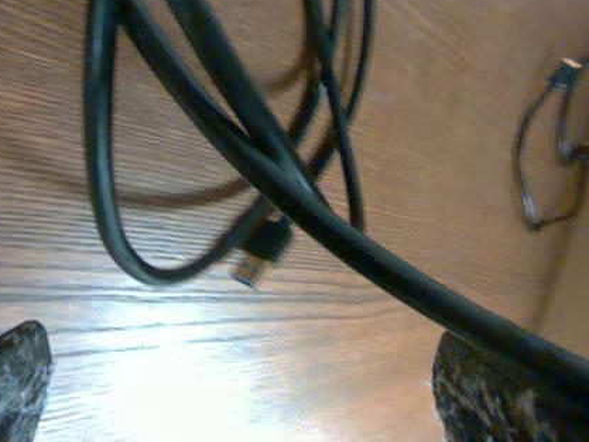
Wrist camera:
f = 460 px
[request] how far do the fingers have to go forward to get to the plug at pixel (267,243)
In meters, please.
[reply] Approx. 0.102 meters.
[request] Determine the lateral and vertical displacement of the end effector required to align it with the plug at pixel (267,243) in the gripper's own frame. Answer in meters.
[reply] Shift 0.008 meters right and 0.040 meters down.
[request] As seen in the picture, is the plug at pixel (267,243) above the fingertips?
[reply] Yes.
